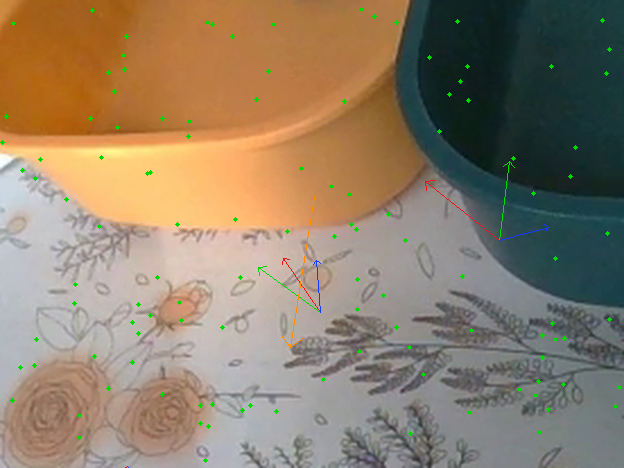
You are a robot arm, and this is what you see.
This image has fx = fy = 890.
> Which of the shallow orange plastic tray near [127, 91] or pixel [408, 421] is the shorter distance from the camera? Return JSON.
{"value": "pixel [408, 421]"}
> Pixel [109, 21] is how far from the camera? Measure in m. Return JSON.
{"value_m": 0.360}
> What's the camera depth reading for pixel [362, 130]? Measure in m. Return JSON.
{"value_m": 0.245}
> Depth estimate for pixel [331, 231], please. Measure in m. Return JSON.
{"value_m": 0.291}
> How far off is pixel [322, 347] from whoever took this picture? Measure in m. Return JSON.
{"value_m": 0.268}
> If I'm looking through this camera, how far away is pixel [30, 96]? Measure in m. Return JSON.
{"value_m": 0.319}
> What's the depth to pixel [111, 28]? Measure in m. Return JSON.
{"value_m": 0.362}
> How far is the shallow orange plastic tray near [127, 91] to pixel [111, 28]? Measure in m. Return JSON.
{"value_m": 0.027}
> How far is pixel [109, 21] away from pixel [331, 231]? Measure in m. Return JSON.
{"value_m": 0.140}
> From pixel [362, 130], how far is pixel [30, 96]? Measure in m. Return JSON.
{"value_m": 0.138}
